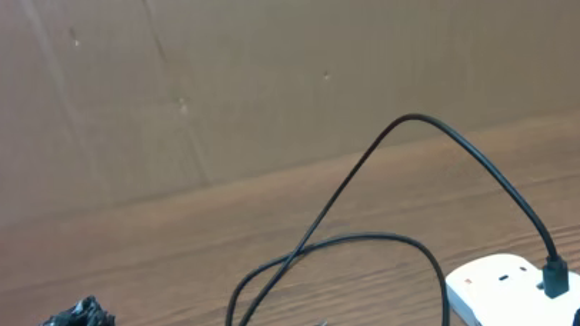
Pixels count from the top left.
From this vantage point, how far off is pixel 379,112? (Unit: inches) Tell me briefly. Depth: 24.3 in.
Give me the depth of pixel 36,69. (Unit: inches) Tell me briefly. Depth: 24.3 in.
Distance from pixel 105,65 to pixel 556,106? (Unit: inches) Tell me briefly. Around 23.7 in.
Pick the nearer of pixel 307,246 and pixel 556,106. Answer in a sentence. The nearer one is pixel 307,246.
What distance is pixel 396,180 from the camera at? (Unit: inches) Tell me briefly. Maybe 21.2 in.
What is the distance between pixel 379,112 and pixel 307,246, measured point to point? (Unit: inches) Tell me briefly. About 9.5 in.
